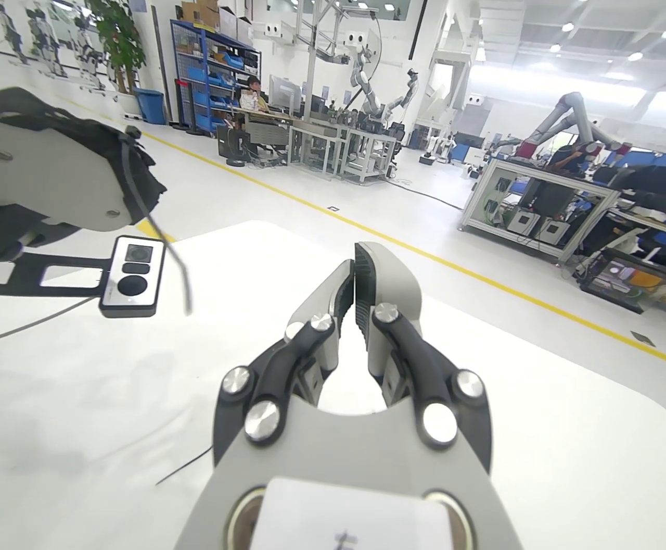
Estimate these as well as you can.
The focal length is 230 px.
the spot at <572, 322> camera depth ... 184 centimeters
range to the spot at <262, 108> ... 362 centimeters
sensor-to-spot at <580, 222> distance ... 251 centimeters
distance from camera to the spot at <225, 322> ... 37 centimeters
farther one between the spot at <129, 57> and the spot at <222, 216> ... the spot at <129, 57>
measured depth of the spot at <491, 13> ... 452 centimeters
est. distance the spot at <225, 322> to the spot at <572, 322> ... 246 centimeters
